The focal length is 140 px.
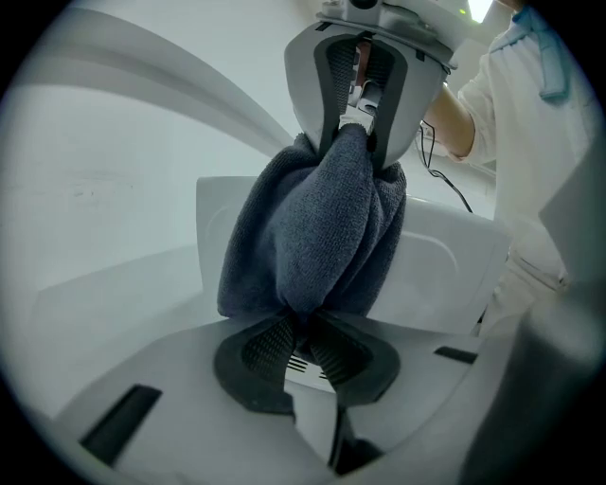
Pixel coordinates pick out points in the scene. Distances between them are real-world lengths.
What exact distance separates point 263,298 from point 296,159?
0.348ft

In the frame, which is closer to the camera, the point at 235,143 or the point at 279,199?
the point at 279,199

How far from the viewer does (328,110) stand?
53 millimetres

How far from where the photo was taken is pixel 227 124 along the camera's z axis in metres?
0.564

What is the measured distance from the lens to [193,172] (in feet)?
1.620

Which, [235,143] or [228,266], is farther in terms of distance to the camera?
[235,143]

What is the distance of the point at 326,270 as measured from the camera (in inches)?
3.14

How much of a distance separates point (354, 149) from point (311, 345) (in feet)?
0.449

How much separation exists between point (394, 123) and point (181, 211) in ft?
2.309

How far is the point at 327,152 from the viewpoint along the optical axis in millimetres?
69

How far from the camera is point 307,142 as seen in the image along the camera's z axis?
7.2 cm

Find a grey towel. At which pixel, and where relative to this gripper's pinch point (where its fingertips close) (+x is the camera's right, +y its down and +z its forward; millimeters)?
(313, 227), offset (-2, -60, -32)

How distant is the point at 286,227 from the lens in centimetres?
8.7

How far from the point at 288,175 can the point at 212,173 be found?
2.315 ft

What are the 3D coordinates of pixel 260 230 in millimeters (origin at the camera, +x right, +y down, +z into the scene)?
(-29, -7, 98)

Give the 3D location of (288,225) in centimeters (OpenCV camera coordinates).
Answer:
(-0.8, -0.9, 8.6)

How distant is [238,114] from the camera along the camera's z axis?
59.2 centimetres

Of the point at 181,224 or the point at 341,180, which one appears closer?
the point at 341,180
